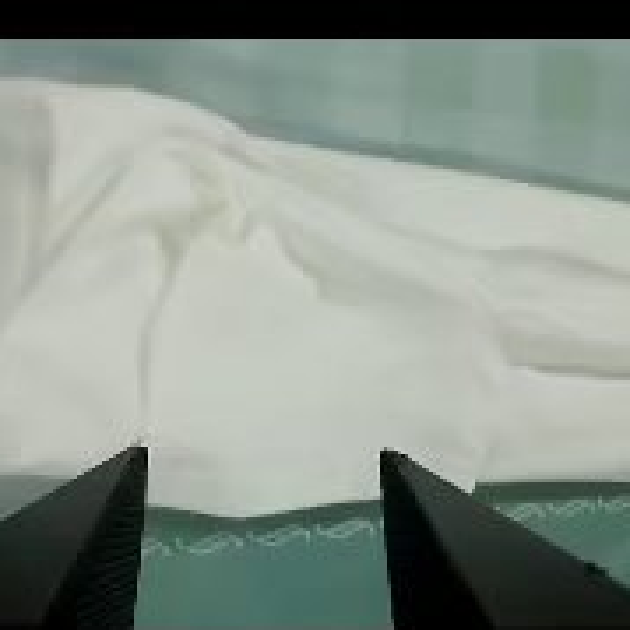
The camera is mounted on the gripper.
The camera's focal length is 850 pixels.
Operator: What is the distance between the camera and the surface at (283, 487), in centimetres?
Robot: The surface at (283, 487) appears at a camera distance of 38.6 cm.
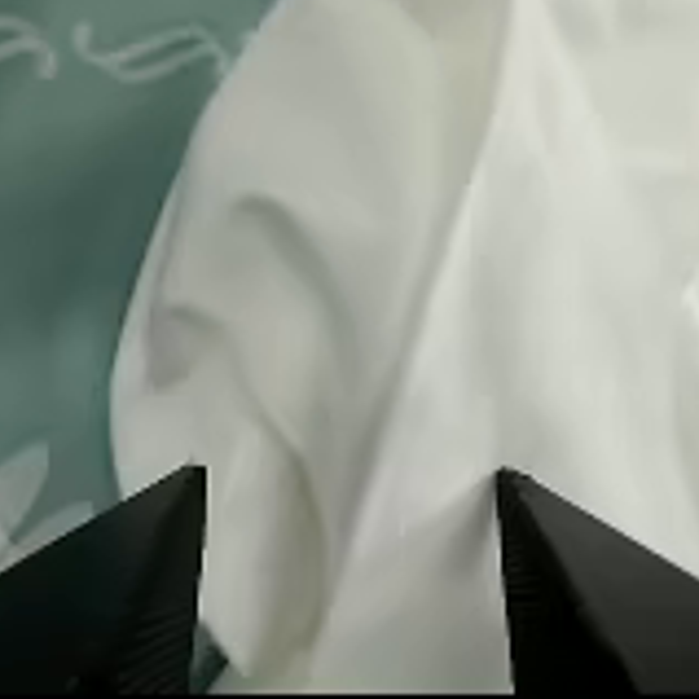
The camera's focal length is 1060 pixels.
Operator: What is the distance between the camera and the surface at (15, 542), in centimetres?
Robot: The surface at (15, 542) appears at a camera distance of 19.6 cm.
